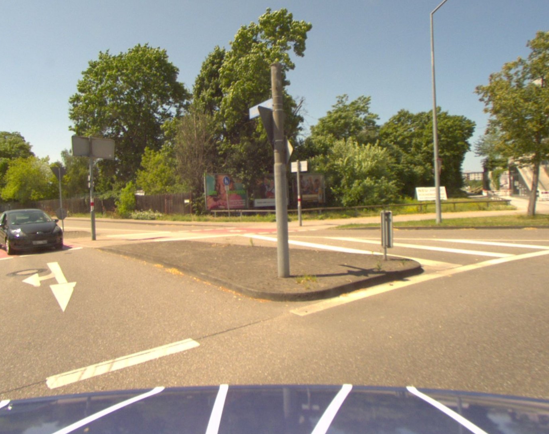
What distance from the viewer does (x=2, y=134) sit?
59094 mm

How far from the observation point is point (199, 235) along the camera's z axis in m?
16.7

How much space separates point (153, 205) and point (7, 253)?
56.1 ft

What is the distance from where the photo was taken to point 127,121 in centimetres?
4173

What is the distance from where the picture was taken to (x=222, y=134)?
29.5 m

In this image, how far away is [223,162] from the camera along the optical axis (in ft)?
94.4

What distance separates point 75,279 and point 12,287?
1.23 meters

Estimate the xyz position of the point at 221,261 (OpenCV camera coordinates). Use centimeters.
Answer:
(-148, 106, 864)

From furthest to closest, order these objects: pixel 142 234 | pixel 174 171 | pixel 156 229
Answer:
pixel 174 171
pixel 156 229
pixel 142 234

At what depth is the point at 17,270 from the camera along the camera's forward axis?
8.71 m

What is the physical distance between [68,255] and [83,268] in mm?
2667

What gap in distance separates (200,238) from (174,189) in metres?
13.6

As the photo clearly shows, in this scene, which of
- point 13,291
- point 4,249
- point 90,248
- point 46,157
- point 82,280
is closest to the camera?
point 13,291

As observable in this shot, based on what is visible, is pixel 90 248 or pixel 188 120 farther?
pixel 188 120

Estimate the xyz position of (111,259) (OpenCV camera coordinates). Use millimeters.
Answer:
(-4992, 1232, 10056)

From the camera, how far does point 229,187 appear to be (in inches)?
921

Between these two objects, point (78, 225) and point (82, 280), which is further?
point (78, 225)

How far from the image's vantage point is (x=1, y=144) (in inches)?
1993

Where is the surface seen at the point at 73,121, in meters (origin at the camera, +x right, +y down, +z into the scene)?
(-24.01, -11.04, 38.58)

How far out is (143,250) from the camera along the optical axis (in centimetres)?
1068

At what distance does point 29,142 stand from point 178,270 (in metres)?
62.6

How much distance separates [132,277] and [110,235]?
36.0ft

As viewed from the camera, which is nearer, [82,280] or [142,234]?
[82,280]
